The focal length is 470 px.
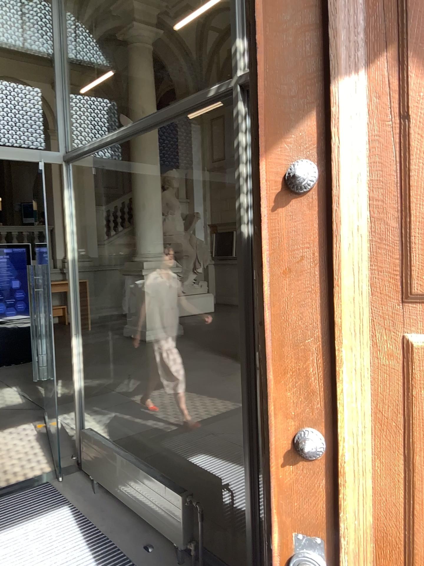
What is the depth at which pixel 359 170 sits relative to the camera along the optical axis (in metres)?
0.86

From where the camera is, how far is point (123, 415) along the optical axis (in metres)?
4.57

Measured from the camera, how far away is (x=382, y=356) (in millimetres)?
872

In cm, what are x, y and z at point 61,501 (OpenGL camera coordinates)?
(-98, -148, -309)

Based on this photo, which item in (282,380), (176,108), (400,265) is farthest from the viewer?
(176,108)

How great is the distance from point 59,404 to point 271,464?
4.44 meters

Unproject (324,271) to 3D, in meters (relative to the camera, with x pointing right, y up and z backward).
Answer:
(0.22, 0.01, -0.90)

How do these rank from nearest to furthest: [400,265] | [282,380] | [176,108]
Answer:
[400,265], [282,380], [176,108]

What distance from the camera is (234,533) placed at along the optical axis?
2668 millimetres

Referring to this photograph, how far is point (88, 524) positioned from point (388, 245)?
272 cm

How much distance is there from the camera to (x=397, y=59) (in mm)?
815

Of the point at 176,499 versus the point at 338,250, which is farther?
the point at 176,499

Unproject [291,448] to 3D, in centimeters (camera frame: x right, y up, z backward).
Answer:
(16, -35, -95)

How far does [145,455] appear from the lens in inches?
117

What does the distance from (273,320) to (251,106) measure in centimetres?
45

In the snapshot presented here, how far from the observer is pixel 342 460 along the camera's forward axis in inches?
35.0

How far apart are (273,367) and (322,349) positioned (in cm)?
11

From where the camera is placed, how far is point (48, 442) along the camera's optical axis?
404cm

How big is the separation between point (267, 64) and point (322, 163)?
0.22 metres

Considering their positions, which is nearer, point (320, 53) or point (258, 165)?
point (320, 53)

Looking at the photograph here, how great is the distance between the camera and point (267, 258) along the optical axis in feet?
3.08

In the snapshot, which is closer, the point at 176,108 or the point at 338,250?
the point at 338,250

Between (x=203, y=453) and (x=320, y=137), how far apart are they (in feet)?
11.0
